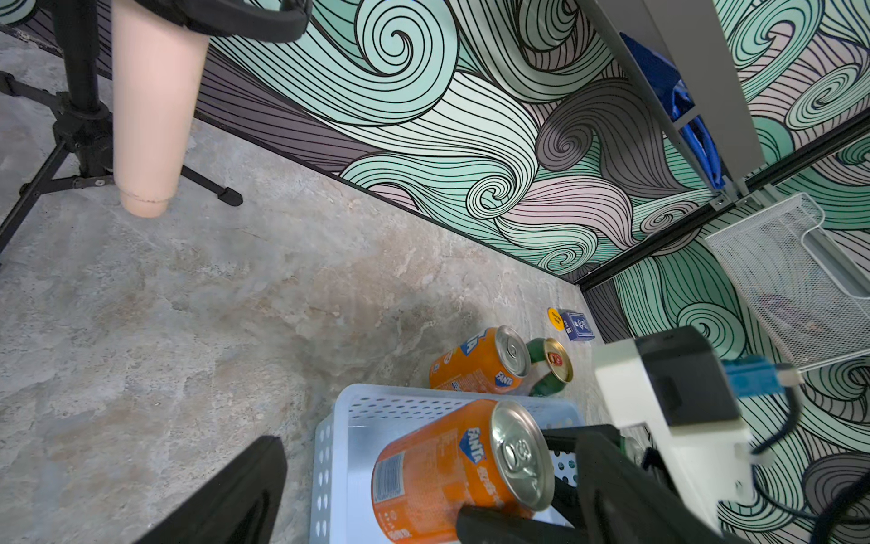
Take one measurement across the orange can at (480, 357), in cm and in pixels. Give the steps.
Physical span ≈ 9.6 cm
Endpoints: (443, 355), (530, 362)
Span in pixels = √((530 - 443)² + (362 - 355)²) = 87 px
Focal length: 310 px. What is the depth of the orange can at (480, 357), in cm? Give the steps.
Distance = focal length · physical span / span in pixels = 310 · 9.6 / 87 = 34.2 cm
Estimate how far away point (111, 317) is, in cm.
23.0
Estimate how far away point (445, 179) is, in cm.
54.7
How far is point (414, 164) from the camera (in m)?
0.510
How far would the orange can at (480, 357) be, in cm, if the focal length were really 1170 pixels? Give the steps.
Distance = focal length · physical span / span in pixels = 1170 · 9.6 / 87 = 129.1 cm
